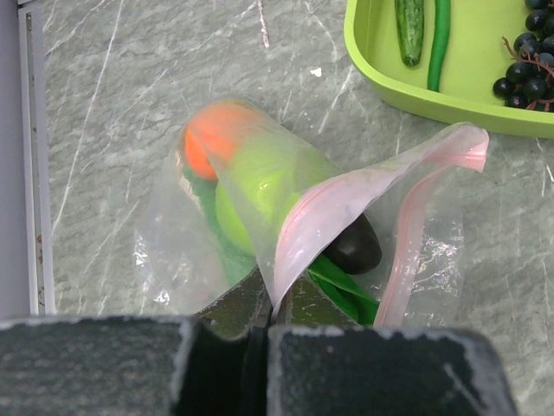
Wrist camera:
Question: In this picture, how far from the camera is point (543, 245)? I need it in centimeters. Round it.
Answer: Roughly 31 cm.

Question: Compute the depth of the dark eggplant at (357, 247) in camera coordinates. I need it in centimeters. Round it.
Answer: Roughly 26 cm.

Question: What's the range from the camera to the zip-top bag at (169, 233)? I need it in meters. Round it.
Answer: Roughly 0.38 m.

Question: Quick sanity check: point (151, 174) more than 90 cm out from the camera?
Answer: No.

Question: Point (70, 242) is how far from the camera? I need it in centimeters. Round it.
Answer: Roughly 41 cm.

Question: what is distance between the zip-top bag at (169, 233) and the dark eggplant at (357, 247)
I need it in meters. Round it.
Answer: Roughly 0.20 m.

